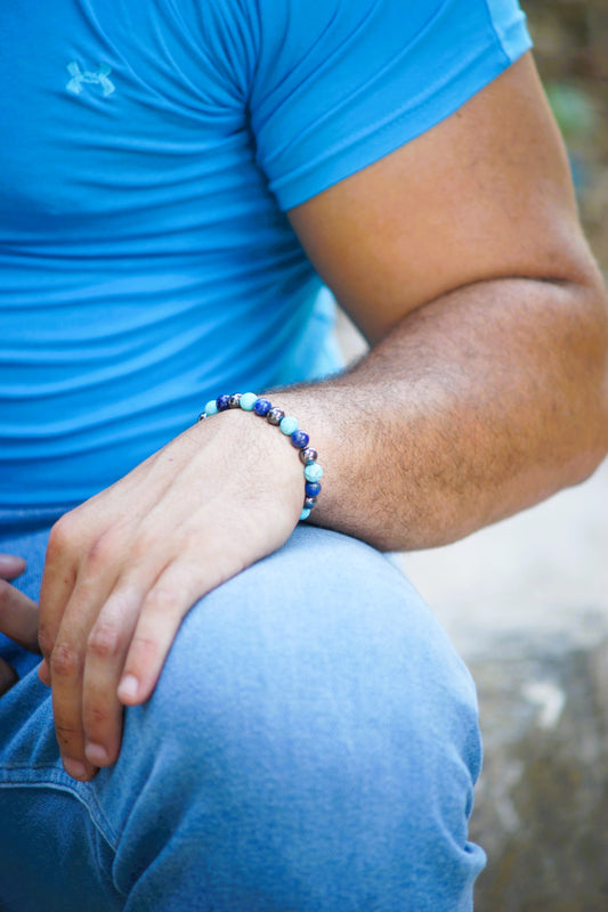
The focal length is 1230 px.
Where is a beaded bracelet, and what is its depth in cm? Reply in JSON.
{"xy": [283, 426], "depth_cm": 57.4}
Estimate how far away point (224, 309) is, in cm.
72.9
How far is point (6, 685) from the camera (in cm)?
62.4
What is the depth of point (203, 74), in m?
0.649
